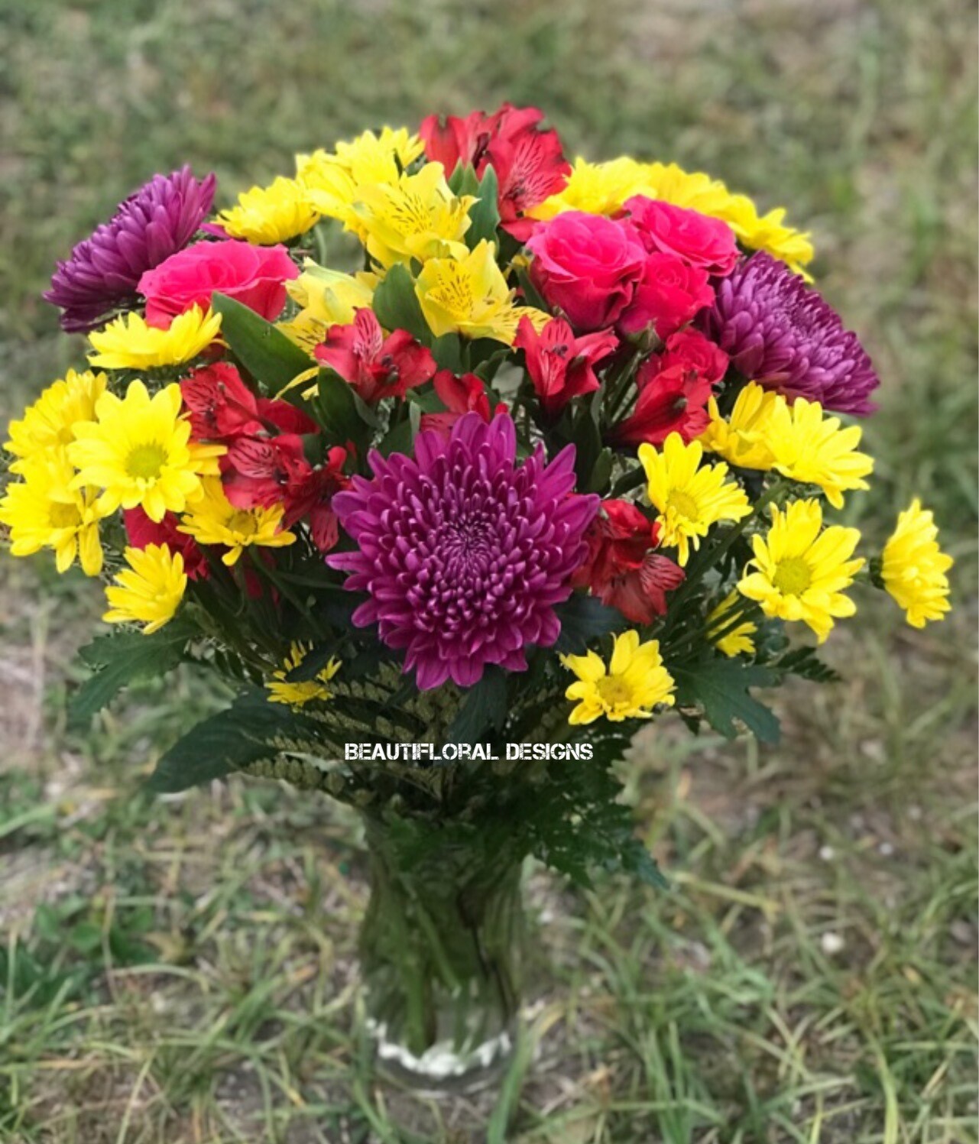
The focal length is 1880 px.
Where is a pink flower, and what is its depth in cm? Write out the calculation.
Location: (218, 277)
Edge pixels: (138, 290), (297, 269)
Apparent size = √((297 - 138)² + (290 - 269)²) = 160 px
True size ≈ 8.2 cm
Depth = focal length · true size / apparent size = 1880 · 8.2 / 160 = 96.3 cm
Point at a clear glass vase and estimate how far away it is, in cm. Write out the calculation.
Location: (440, 953)
Edge pixels: (433, 825), (449, 1090)
Apparent size = √((449 - 433)² + (1090 - 825)²) = 265 px
True size ≈ 18.4 cm
Depth = focal length · true size / apparent size = 1880 · 18.4 / 265 = 130.5 cm
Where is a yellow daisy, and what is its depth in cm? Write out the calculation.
Location: (141, 452)
Edge pixels: (75, 429), (214, 473)
Apparent size = √((214 - 75)² + (473 - 429)²) = 146 px
True size ≈ 7.1 cm
Depth = focal length · true size / apparent size = 1880 · 7.1 / 146 = 91.4 cm
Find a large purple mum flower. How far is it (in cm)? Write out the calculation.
Location: (465, 548)
Edge pixels: (416, 681), (513, 422)
Apparent size = √((513 - 416)² + (681 - 422)²) = 277 px
True size ≈ 13.2 cm
Depth = focal length · true size / apparent size = 1880 · 13.2 / 277 = 89.6 cm
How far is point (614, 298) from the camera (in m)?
0.96
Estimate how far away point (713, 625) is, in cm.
100.0
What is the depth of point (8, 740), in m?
1.70
